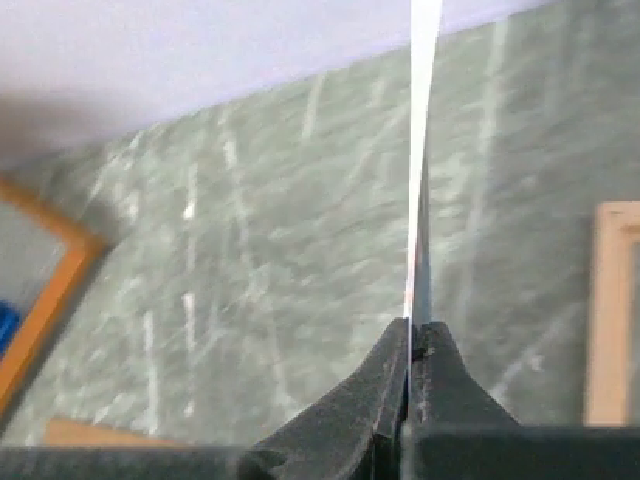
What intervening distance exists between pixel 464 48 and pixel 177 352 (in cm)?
31.5

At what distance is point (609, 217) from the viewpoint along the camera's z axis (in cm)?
38.8

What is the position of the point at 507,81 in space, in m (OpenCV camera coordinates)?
(0.133, -0.113, 0.465)

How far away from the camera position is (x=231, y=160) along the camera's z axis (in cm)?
56.8

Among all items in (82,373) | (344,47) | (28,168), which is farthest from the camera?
(28,168)

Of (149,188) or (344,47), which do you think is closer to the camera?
(344,47)

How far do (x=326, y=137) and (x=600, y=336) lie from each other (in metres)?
0.258

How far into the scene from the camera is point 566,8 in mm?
458

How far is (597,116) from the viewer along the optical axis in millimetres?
425

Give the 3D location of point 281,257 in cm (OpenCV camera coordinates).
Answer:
(-2.7, 1.3, 51.7)

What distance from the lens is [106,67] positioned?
21.79 inches

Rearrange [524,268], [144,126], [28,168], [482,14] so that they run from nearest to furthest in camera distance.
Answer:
[524,268] → [482,14] → [144,126] → [28,168]

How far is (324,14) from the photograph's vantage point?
486mm

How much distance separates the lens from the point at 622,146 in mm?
411

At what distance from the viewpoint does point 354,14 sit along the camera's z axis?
1.592ft

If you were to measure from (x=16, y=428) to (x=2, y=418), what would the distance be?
0.056ft

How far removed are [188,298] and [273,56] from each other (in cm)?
19.8

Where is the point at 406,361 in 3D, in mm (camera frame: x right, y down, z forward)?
(15, 21, 115)

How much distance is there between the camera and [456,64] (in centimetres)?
48.9

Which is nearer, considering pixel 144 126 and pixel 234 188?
pixel 234 188

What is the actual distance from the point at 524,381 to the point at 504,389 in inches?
0.54

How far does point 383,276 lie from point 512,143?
12.9 centimetres

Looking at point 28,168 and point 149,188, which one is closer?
point 149,188
